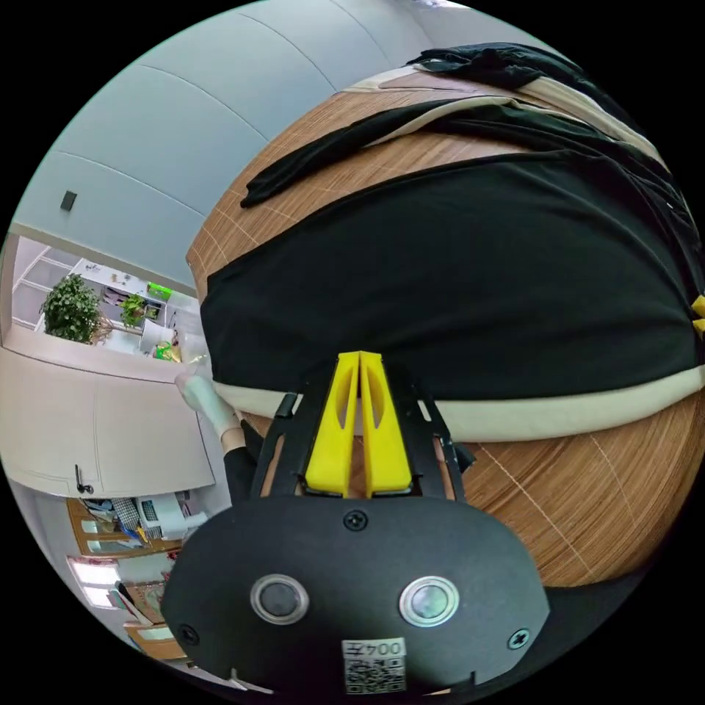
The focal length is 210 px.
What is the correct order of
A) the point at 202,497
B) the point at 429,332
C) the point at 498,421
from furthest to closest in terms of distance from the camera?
1. the point at 202,497
2. the point at 429,332
3. the point at 498,421

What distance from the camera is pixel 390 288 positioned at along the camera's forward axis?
7.53 inches

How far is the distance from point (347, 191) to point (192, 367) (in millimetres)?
2312

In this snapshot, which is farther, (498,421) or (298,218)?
(298,218)

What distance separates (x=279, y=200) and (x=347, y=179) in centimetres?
16.6

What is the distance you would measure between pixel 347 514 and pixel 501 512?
17.0 cm

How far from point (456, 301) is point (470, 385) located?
72mm

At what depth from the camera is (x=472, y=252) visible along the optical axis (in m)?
0.159

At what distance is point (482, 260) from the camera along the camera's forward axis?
0.155 m

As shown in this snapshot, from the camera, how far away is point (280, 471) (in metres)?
0.061

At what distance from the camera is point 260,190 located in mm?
350

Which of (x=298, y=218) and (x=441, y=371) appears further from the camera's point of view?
(x=298, y=218)

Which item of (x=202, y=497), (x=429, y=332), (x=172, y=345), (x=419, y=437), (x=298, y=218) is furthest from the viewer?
(x=172, y=345)

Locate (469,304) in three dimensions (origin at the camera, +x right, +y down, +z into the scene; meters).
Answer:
(0.096, -0.046, 0.157)

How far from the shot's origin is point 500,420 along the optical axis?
134 millimetres

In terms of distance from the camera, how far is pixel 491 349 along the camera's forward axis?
0.482 ft

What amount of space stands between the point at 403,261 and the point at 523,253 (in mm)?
118

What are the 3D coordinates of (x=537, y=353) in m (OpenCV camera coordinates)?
(0.145, -0.004, 0.127)

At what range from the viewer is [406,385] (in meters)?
0.097

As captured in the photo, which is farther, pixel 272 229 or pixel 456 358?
pixel 272 229

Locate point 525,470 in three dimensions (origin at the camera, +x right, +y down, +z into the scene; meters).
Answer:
(0.138, 0.091, 0.119)

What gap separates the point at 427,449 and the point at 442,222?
209mm

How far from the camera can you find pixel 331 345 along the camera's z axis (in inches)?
8.40
